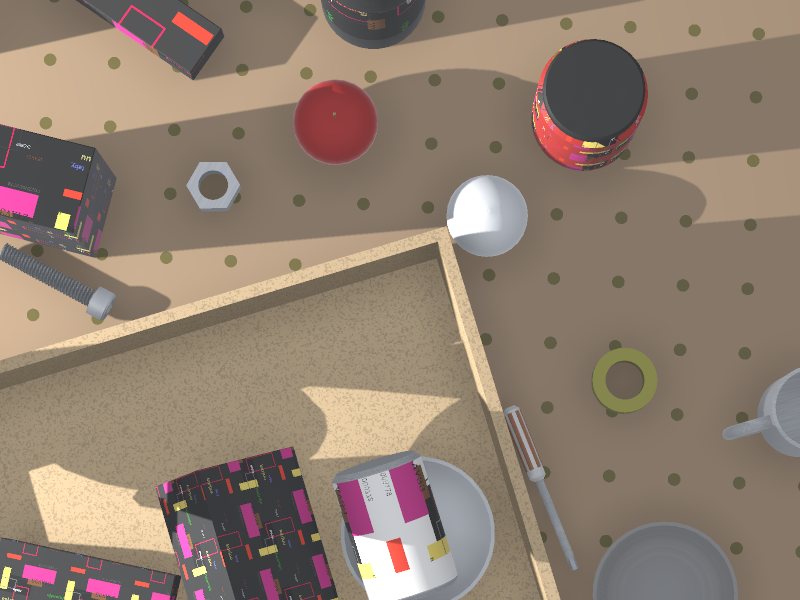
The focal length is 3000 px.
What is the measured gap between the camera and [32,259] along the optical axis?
2.48 m

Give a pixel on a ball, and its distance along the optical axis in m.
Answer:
(487, 215), 2.427 m

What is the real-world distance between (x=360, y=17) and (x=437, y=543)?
1.381 ft

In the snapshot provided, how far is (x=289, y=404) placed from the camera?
247.6 cm

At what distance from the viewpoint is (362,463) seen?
7.963ft

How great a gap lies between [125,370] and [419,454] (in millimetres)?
264

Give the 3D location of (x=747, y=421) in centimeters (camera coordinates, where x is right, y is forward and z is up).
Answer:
(27.7, 239.3, -9.7)

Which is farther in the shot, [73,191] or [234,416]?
[234,416]

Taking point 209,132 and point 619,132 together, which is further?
point 209,132

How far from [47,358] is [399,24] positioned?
0.39m

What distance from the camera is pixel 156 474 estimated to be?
2.47 meters

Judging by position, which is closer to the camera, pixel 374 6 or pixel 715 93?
pixel 374 6

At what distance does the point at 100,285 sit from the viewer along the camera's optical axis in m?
2.49

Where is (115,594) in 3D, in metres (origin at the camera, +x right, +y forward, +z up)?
(-0.227, 2.401, -0.235)

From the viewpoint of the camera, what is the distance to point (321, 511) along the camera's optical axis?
8.095 ft

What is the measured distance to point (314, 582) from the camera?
2403mm

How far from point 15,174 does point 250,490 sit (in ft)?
1.02

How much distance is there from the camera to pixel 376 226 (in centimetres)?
249.4
